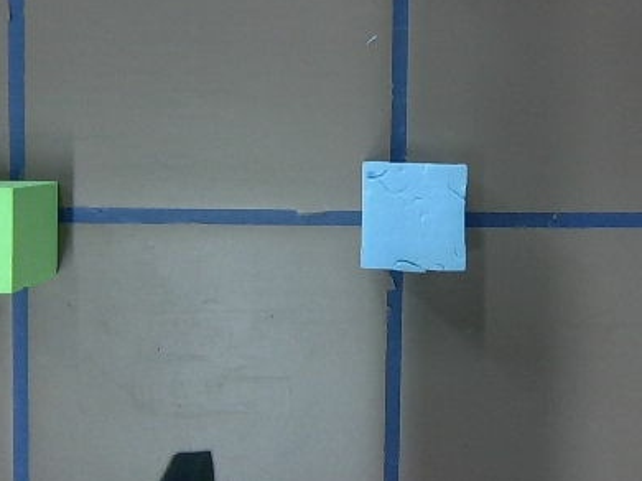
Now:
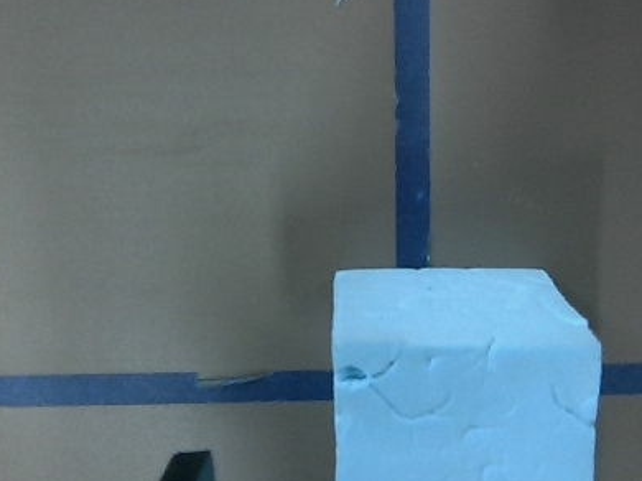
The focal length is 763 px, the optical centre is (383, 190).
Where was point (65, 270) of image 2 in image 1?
[240, 159]
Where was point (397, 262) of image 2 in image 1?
[390, 160]
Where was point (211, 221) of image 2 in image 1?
[307, 138]
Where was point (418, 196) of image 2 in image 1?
[401, 129]
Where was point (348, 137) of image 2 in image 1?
[370, 101]
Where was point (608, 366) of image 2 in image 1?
[487, 213]
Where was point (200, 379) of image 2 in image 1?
[298, 213]
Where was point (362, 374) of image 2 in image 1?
[375, 175]
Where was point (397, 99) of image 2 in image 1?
[392, 85]
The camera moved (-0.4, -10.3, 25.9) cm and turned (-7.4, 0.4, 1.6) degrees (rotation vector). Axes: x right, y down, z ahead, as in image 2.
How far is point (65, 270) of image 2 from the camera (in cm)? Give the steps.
Match in image 1: (240, 159)
Lens distortion: small
With the camera's turn undone = (240, 159) rotated by (7.4, -0.4, -1.6) degrees = (230, 63)
Parallax in y = 63 − 270 = -207 px
Pixels from centre = 63 − 190 = -127 px
Depth = (focal length × move down − pixels from centre × move ahead) ÷ parallax = (763 × (-10.3) − (-127) × 25.9) ÷ (-207) = (-7858.9 − (-3289.3)) ÷ (-207) = -4569.6 ÷ (-207) = 22.1 cm
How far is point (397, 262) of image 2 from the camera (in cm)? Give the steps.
Match in image 1: (390, 160)
Lens distortion: small
With the camera's turn undone = (390, 160) rotated by (7.4, -0.4, -1.6) degrees = (382, 60)
Parallax in y = 60 − 262 = -202 px
Pixels from centre = 60 − 190 = -130 px
Depth = (focal length × move down − pixels from centre × move ahead) ÷ parallax = (763 × (-10.3) − (-130) × 25.9) ÷ (-202) = (-7858.9 − (-3367)) ÷ (-202) = -4491.9 ÷ (-202) = 22.2 cm
